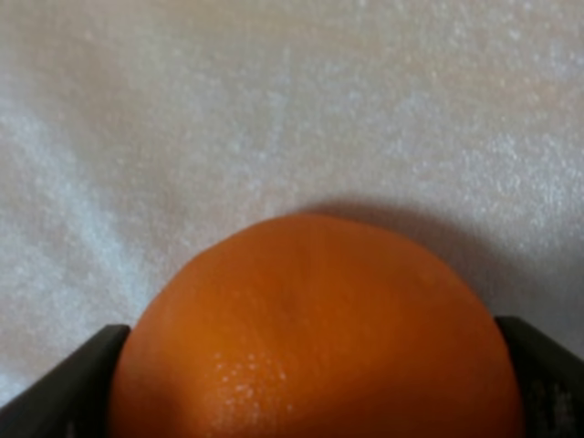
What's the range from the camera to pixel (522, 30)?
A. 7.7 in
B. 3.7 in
B.
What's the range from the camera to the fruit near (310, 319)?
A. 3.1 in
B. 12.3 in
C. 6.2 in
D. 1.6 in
A.
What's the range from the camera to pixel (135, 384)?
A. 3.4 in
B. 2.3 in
A.
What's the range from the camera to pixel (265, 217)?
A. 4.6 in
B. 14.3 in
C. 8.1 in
A.
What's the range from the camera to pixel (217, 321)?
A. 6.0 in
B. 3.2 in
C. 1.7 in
B.
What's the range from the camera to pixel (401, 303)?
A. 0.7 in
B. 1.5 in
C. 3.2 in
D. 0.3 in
C.
